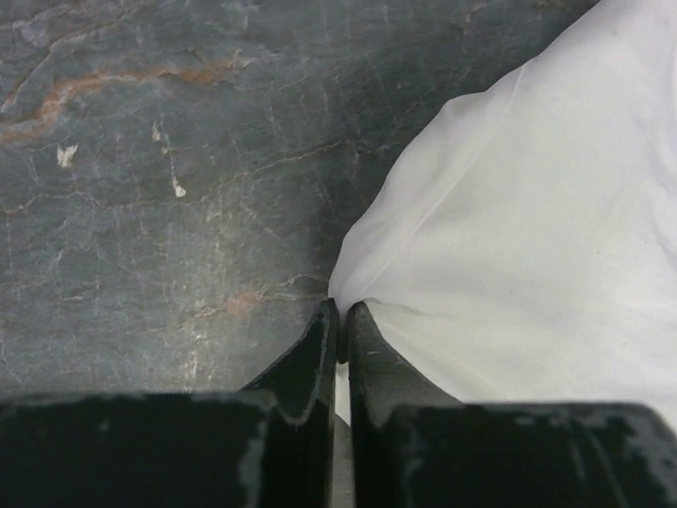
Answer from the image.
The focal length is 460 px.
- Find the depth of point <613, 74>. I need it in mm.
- 197mm
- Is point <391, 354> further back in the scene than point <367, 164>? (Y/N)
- N
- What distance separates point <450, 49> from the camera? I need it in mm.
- 199mm
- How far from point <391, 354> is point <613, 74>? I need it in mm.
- 179mm
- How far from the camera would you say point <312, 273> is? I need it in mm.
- 211mm
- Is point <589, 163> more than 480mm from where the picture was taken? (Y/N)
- N
